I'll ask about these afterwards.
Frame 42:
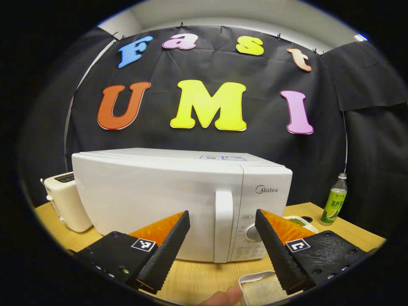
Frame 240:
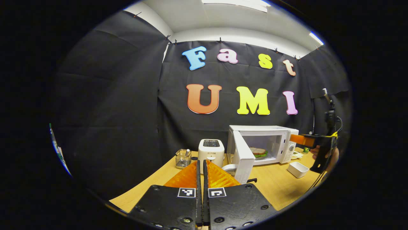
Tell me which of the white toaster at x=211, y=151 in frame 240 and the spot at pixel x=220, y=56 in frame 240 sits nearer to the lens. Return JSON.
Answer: {"result": "white toaster at x=211, y=151 in frame 240"}
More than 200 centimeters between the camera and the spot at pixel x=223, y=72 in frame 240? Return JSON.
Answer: {"result": false}
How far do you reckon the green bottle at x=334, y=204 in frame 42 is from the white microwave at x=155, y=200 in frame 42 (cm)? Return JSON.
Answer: {"result_cm": 48.7}
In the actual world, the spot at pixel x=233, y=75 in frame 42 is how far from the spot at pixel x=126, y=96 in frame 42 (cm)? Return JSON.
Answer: {"result_cm": 60.8}
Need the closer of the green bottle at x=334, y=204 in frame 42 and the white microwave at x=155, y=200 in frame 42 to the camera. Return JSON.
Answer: {"result": "white microwave"}
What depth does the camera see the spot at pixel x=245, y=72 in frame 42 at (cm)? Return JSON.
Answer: {"result_cm": 62.8}
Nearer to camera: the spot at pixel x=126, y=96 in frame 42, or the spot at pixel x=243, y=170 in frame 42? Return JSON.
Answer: {"result": "spot at pixel x=243, y=170 in frame 42"}
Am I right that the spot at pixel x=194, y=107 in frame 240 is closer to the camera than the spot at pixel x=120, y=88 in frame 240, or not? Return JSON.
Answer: {"result": false}
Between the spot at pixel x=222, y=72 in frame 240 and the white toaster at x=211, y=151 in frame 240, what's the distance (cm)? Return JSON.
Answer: {"result_cm": 87.3}
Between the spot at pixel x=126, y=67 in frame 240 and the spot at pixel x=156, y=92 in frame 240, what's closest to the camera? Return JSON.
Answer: {"result": "spot at pixel x=126, y=67 in frame 240"}
